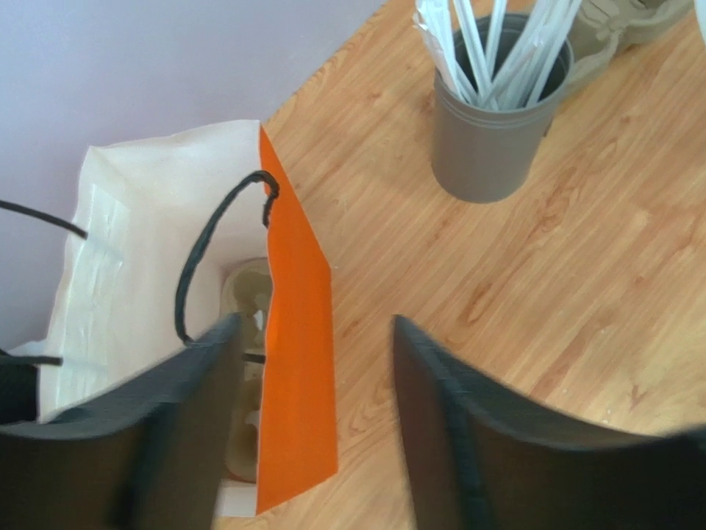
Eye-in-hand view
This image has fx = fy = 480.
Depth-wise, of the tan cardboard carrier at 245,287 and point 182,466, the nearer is point 182,466.
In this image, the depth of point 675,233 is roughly 0.494m.
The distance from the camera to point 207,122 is 0.526m.
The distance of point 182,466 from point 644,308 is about 0.500m.
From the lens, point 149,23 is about 0.403m away.
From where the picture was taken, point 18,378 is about 0.400m away.
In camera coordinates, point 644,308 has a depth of 0.474m.
